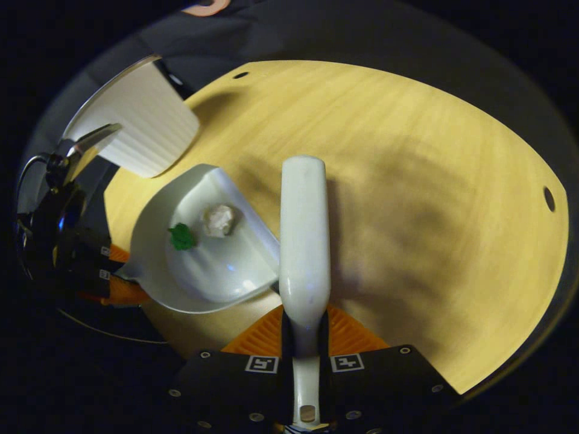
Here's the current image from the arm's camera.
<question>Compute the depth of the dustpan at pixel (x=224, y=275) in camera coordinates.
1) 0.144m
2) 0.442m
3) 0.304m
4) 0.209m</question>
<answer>4</answer>
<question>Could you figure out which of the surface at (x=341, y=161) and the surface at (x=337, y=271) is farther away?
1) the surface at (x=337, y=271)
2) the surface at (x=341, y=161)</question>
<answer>2</answer>
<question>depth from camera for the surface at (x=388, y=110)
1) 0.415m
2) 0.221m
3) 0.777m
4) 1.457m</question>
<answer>2</answer>
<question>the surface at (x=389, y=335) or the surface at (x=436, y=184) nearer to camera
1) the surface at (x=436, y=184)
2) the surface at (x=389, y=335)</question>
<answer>2</answer>
